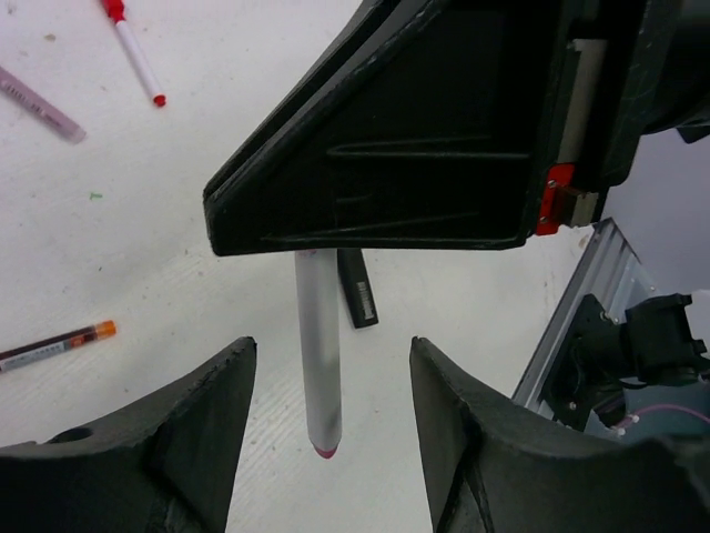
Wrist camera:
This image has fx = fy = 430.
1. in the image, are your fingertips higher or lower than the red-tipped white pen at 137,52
lower
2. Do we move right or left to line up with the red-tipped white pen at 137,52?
left
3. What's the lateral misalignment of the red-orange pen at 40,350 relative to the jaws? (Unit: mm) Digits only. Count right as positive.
-176
